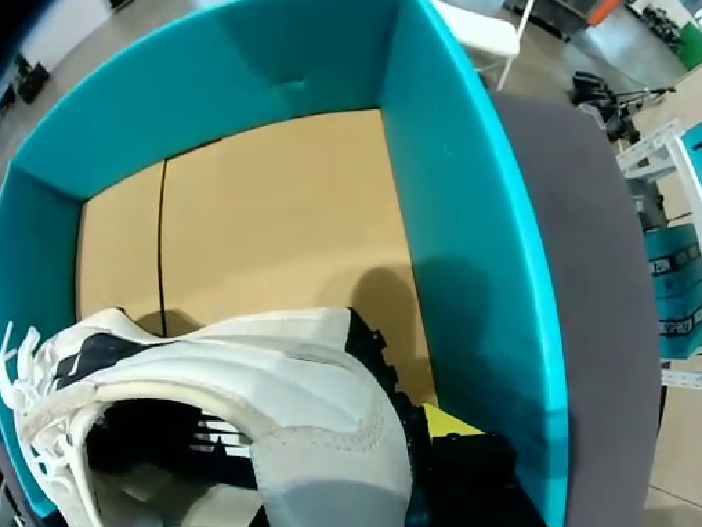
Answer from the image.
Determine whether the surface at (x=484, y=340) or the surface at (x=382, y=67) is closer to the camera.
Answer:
The surface at (x=484, y=340).
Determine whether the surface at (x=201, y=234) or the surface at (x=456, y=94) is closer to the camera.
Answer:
The surface at (x=456, y=94).
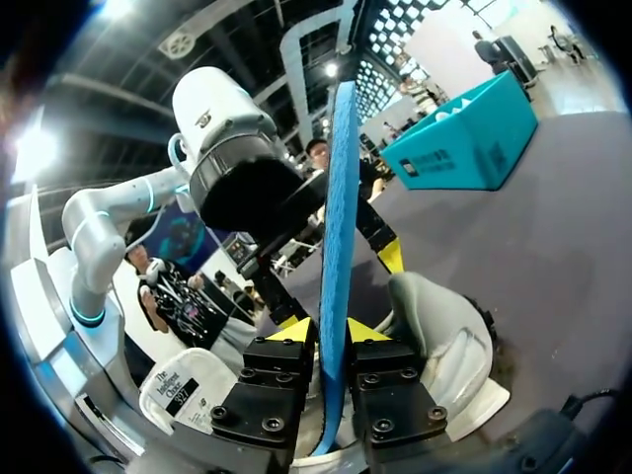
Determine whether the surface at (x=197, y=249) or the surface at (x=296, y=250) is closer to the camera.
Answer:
The surface at (x=197, y=249).
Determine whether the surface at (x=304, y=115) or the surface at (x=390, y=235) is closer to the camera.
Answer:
The surface at (x=390, y=235).
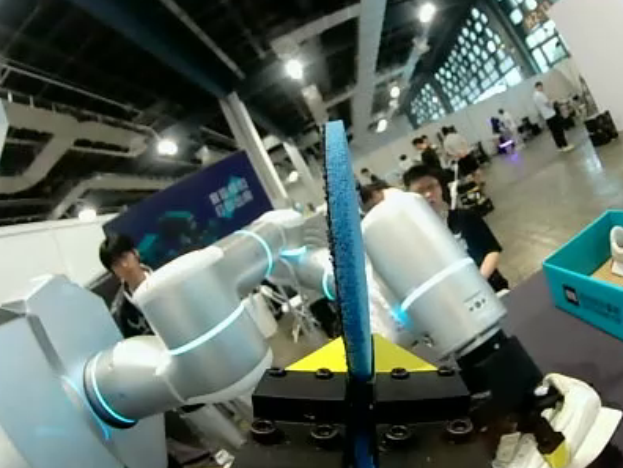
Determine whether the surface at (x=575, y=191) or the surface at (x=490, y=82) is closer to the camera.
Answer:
The surface at (x=575, y=191).
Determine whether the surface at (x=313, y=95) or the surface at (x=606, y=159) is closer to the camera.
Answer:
The surface at (x=606, y=159).
